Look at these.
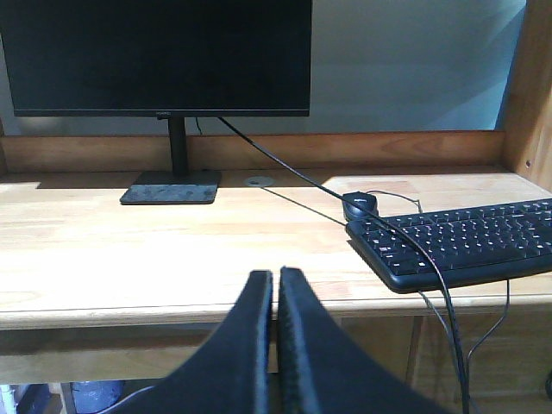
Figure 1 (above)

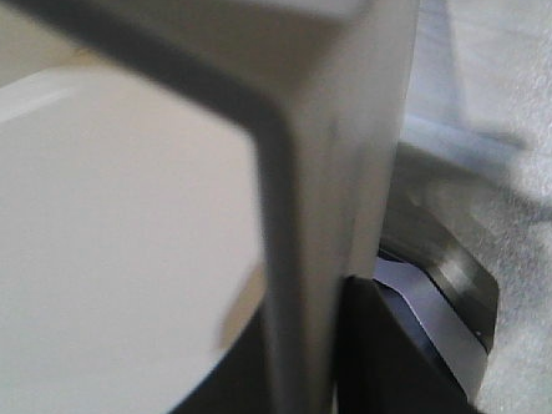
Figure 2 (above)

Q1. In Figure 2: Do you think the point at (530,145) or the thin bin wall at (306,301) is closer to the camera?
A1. The thin bin wall at (306,301).

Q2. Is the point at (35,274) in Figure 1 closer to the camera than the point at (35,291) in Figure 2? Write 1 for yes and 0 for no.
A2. 0

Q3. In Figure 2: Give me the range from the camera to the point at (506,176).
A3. 27.3 inches.

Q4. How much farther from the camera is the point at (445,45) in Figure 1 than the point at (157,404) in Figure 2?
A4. 42.6 inches.

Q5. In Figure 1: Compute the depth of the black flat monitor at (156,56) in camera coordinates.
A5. 29.7 inches.

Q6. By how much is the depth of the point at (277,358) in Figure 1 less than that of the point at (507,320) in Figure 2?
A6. 24.7 inches.

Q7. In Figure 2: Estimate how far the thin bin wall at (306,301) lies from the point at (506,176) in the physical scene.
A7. 25.3 inches.

